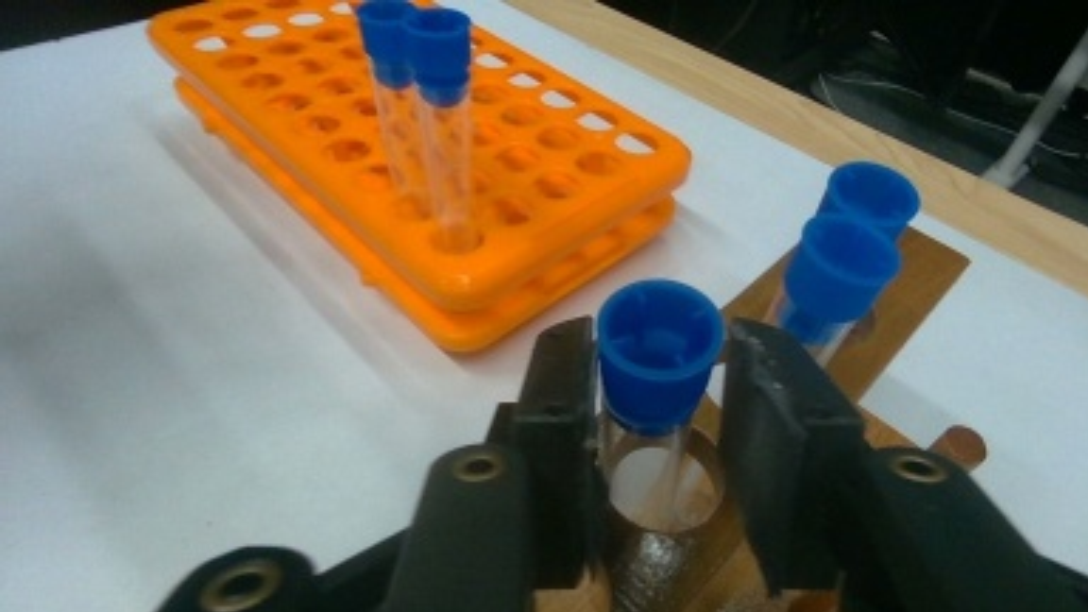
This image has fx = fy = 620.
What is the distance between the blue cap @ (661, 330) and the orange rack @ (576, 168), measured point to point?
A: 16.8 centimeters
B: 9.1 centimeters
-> A
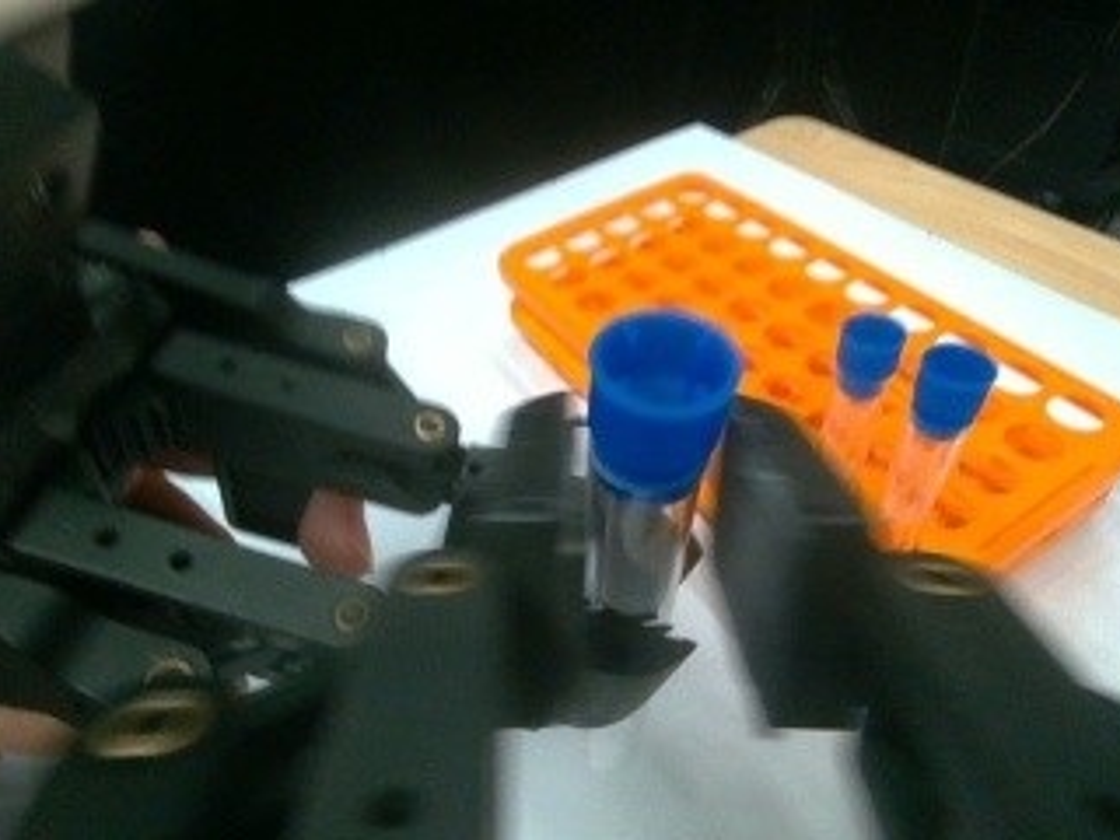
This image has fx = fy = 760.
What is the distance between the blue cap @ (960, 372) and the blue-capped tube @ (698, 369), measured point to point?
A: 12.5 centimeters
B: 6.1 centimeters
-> A
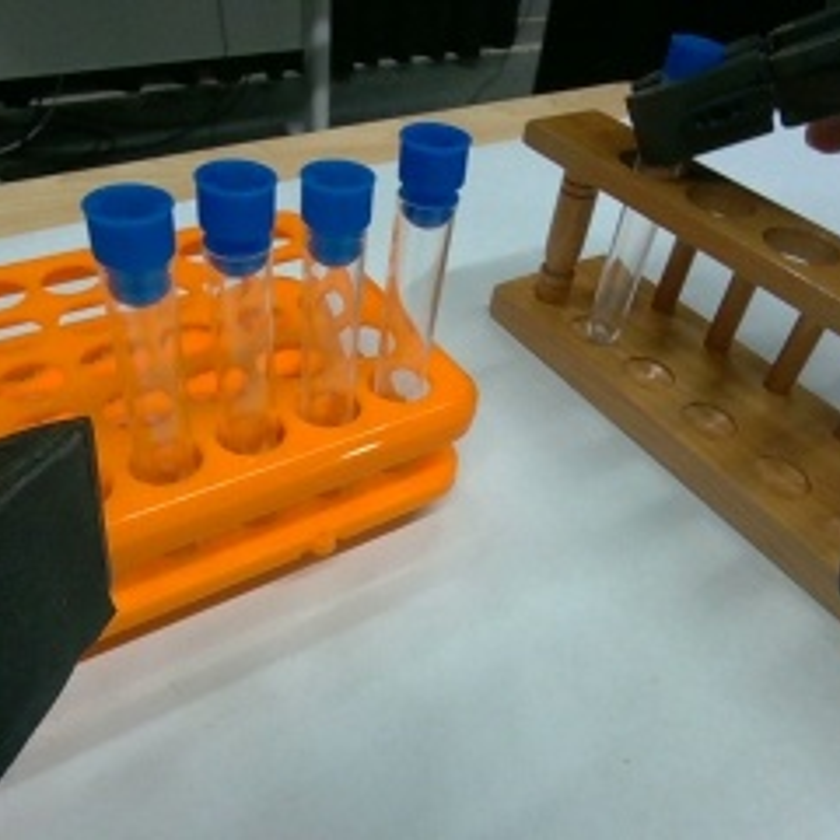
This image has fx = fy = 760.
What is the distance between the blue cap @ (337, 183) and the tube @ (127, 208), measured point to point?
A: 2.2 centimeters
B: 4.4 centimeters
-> B
